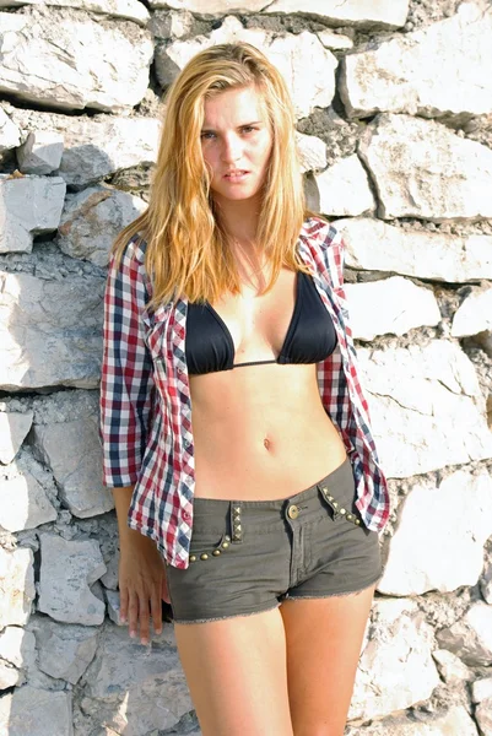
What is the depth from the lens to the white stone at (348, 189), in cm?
285.5
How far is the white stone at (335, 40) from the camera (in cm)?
284.4
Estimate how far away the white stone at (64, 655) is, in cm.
261.3
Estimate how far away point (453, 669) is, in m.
3.068
